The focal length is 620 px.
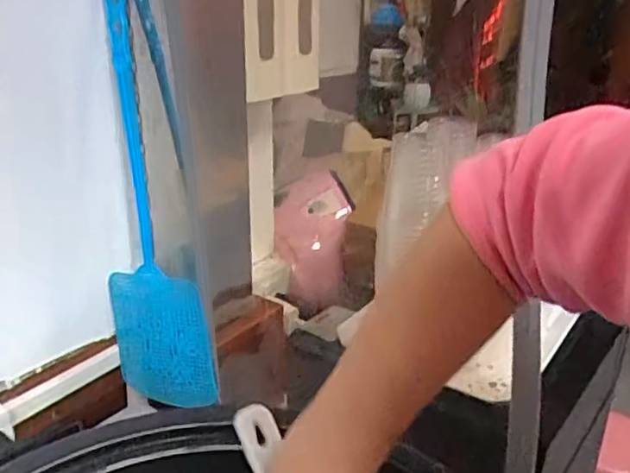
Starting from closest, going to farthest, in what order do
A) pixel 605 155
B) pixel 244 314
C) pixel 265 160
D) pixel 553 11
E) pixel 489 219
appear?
pixel 605 155, pixel 489 219, pixel 553 11, pixel 244 314, pixel 265 160

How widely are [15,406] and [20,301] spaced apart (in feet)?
0.42

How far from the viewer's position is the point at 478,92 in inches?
27.48

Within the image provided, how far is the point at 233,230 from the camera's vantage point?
123.5 cm

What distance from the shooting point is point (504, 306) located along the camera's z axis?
14.98 inches

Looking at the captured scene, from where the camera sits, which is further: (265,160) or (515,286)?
(265,160)

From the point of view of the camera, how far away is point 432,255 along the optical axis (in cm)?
39.1

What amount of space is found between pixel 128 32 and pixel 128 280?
28.6 centimetres

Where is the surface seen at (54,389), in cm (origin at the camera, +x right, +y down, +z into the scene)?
(-30.8, 18.1, 72.8)

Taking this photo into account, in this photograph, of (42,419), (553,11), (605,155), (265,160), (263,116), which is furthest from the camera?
(265,160)

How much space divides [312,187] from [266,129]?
0.454ft

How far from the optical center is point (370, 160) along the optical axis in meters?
1.47

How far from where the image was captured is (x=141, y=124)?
2.362ft

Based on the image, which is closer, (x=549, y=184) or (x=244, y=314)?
(x=549, y=184)

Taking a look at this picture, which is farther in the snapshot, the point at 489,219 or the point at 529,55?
the point at 529,55

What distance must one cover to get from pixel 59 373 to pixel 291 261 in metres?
0.43

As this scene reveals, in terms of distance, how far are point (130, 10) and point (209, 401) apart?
1.479 feet

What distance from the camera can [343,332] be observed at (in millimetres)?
687

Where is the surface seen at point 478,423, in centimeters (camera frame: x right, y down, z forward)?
(16.0, 18.3, 60.4)

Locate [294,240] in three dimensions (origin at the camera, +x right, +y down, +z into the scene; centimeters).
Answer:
(-3.6, 0.7, 108.0)

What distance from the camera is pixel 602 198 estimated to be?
302 mm

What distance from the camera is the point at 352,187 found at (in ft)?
4.87

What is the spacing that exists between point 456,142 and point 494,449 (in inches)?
12.72
